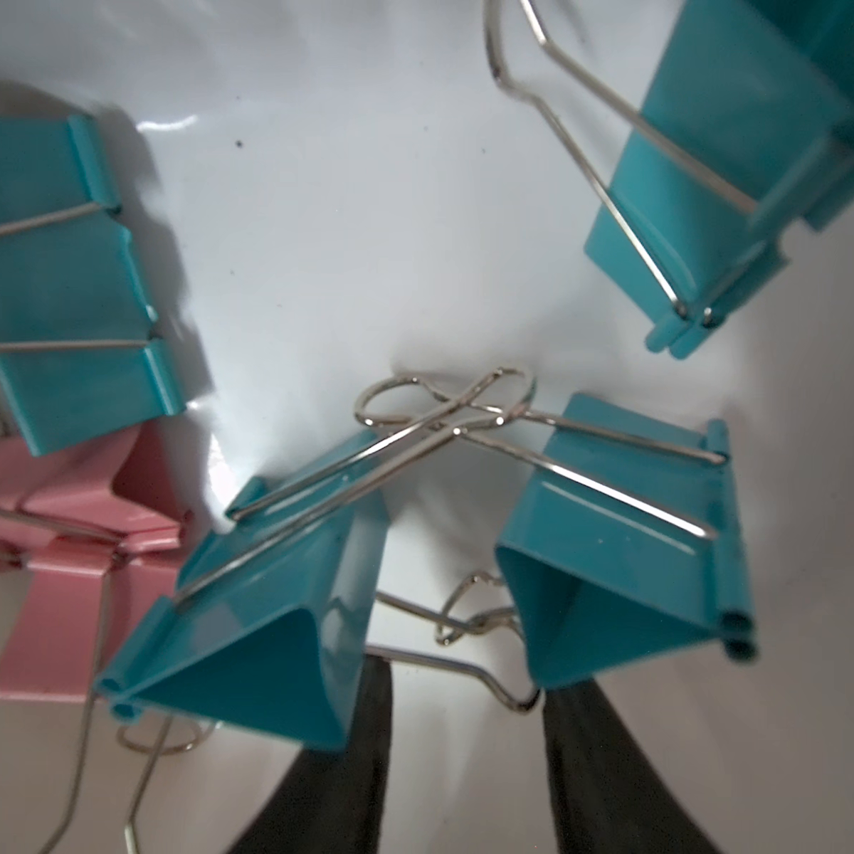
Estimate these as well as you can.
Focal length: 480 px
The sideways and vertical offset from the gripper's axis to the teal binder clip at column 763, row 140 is 3.5 cm right and 9.0 cm up.
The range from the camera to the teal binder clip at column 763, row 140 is 5.6 cm.
